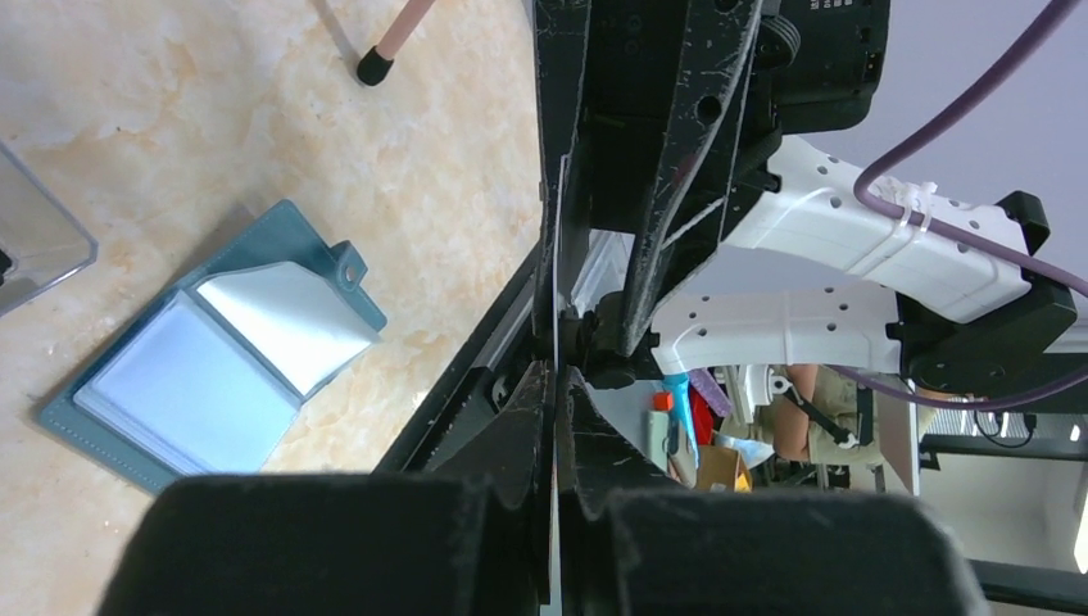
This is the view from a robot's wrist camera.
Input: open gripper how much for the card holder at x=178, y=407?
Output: I'd say 3.9 inches.
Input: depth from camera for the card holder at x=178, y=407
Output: 10.8 inches, roughly.
